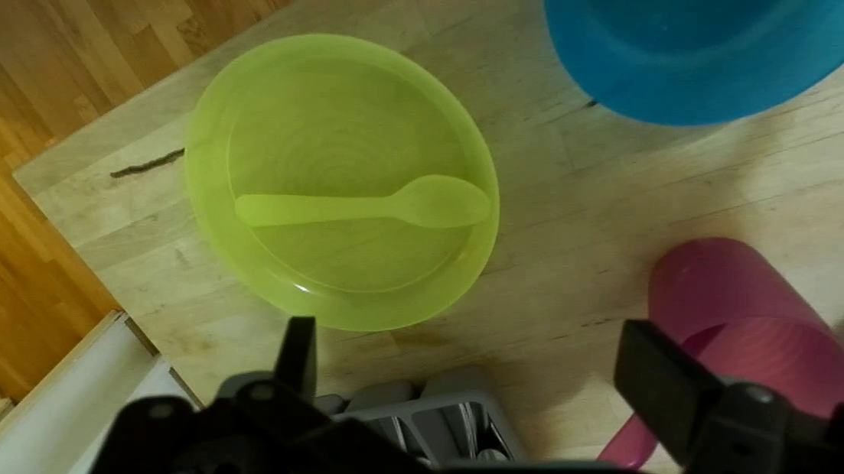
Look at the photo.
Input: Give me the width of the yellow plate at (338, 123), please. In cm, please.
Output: 18.3 cm.
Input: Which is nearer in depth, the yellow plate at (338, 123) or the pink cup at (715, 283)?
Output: The pink cup.
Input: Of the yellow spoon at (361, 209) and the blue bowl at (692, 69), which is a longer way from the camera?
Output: The yellow spoon.
